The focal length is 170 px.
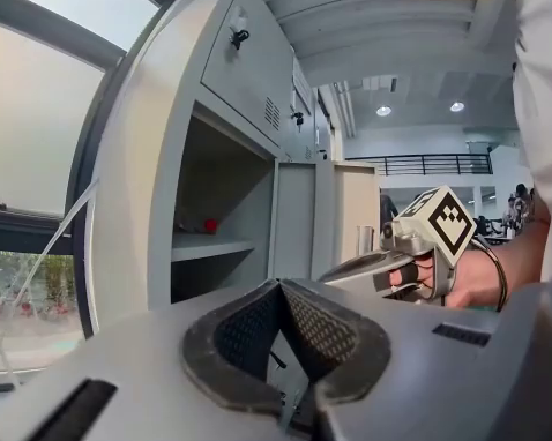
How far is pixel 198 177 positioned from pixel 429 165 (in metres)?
6.898

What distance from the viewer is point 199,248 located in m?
0.291

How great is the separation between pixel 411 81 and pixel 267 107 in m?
5.384

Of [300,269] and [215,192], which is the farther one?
[215,192]

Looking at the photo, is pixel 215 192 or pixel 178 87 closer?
pixel 178 87

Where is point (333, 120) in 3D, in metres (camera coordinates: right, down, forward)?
(1.902, -3.241, 4.996)

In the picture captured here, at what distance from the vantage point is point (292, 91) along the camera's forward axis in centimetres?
49.0

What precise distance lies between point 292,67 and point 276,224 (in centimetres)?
55.5

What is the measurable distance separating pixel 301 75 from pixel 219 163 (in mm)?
501

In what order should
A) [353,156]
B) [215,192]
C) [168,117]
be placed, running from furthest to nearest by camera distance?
[353,156]
[215,192]
[168,117]

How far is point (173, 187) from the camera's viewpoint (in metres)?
0.192

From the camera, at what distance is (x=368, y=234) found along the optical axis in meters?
0.402

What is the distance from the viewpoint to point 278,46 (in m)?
0.382

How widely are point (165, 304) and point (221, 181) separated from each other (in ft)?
1.318

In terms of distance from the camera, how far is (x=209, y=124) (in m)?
0.252

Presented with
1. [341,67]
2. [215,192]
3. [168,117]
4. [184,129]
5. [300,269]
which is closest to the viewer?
[168,117]

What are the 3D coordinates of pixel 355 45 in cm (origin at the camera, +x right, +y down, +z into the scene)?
(80.1, -169.4, 112.8)

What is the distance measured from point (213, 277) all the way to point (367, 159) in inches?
247.89

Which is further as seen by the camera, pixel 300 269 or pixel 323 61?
pixel 323 61

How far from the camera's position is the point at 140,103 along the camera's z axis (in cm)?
20.3

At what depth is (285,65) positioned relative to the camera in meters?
0.429

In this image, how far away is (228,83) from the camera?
0.244m

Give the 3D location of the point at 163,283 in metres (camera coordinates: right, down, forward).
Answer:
(-0.135, 0.079, 0.187)
